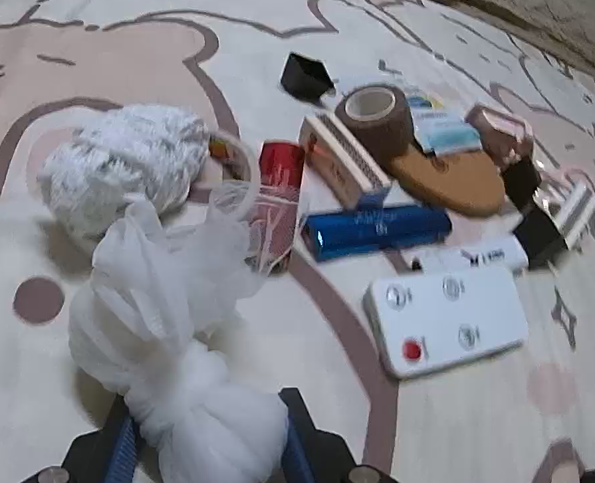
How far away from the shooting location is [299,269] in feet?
0.548

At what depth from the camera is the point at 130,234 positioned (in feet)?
0.317

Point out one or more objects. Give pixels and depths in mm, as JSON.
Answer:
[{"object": "fluffy white ball", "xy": [123, 167], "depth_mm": 127}, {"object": "brown tape roll", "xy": [375, 114], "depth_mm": 212}, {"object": "black cube", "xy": [306, 74], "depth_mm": 247}, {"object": "white remote", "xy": [449, 320], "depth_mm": 159}, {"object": "wooden box", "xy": [342, 161], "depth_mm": 193}, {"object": "red packet", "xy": [279, 194], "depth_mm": 175}]

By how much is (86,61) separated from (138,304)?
23.4 centimetres

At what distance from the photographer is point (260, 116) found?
237 mm

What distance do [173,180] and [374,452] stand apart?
123 millimetres

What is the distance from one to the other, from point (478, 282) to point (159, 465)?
0.151 metres

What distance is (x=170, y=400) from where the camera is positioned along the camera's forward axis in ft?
0.298

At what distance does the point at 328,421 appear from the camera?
12.7 centimetres

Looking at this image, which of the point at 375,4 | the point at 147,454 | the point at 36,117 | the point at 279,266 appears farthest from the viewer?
the point at 375,4

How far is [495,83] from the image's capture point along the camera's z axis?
408 mm

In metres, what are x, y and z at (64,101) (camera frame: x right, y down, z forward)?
(-0.134, -0.090, 0.207)

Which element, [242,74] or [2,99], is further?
[242,74]

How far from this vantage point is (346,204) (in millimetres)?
198

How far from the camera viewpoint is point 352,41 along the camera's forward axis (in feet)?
1.143

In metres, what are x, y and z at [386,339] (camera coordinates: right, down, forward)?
(0.034, 0.035, 0.147)

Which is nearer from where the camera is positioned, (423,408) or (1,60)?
(423,408)

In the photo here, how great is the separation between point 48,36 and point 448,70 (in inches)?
14.37
